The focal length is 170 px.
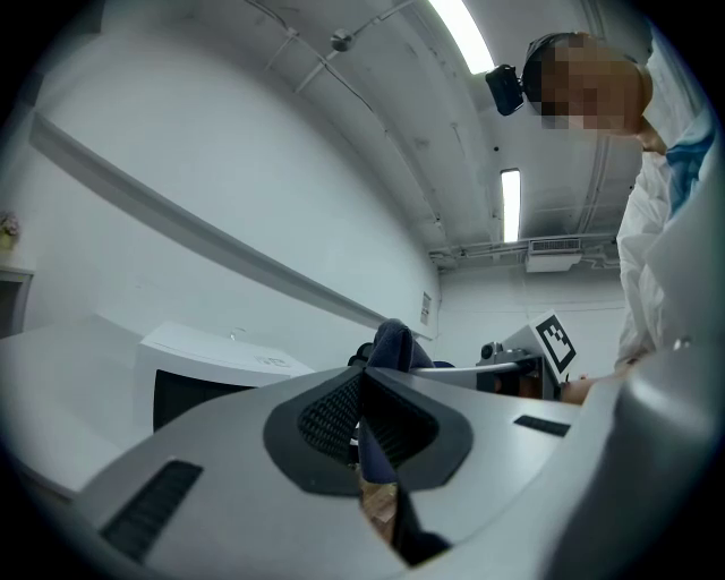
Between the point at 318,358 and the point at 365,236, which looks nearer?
the point at 318,358

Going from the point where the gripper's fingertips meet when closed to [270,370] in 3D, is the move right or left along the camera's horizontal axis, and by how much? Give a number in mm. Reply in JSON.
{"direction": "left", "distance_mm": 221}

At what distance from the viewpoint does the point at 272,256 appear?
1.037 m

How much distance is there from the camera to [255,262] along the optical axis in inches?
42.50

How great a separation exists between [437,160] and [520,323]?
330.6cm

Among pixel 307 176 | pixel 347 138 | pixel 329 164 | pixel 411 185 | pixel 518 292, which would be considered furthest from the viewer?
pixel 518 292

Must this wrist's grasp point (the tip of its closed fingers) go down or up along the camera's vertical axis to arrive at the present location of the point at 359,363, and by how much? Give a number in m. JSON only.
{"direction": "down", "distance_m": 0.612}

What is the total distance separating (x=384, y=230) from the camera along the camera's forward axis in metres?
2.111

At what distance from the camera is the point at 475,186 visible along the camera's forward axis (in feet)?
6.566

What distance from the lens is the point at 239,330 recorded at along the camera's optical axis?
3.195ft

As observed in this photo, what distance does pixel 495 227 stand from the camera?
245.4cm

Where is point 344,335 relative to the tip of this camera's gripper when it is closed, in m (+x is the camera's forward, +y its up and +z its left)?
(1.572, -0.439, 0.180)

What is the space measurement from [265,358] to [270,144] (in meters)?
1.452

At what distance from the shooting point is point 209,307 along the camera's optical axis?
2.752 ft

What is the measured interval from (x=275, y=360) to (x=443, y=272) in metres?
4.230

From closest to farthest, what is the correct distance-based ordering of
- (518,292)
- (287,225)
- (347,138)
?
1. (287,225)
2. (347,138)
3. (518,292)

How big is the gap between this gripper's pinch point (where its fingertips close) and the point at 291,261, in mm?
1173

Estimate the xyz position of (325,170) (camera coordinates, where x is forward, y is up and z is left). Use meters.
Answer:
(1.401, 1.089, 0.339)

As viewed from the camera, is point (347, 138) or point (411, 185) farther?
point (411, 185)

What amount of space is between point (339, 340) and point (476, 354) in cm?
290.9

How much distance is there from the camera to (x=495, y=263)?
3.329m

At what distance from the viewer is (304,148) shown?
3.971 feet

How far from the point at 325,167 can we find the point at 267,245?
3.201 ft

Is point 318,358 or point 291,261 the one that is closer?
point 291,261

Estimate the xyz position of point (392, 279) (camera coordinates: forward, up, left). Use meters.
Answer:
(2.199, 0.102, -0.395)

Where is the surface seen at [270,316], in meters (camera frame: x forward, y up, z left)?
(1.142, -0.214, 0.663)

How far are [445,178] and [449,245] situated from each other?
125.9 centimetres
